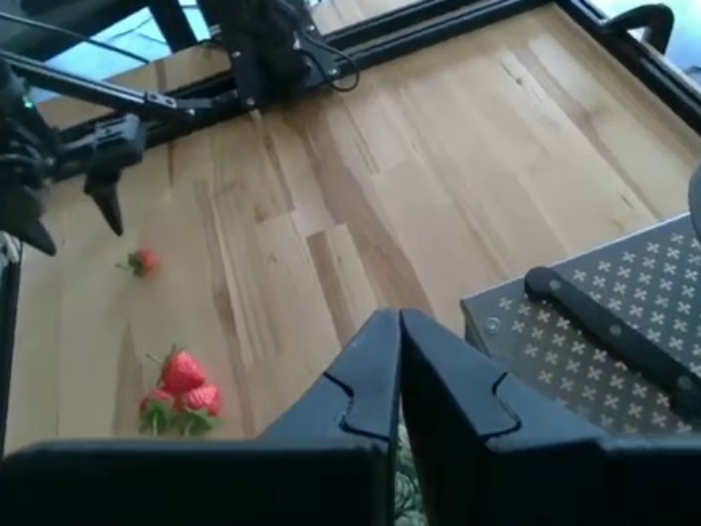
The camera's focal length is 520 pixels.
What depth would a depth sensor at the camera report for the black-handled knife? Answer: 25.1 cm.
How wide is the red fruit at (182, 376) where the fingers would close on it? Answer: 3.8 cm.
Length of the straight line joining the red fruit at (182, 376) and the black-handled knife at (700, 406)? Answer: 37.0 cm.
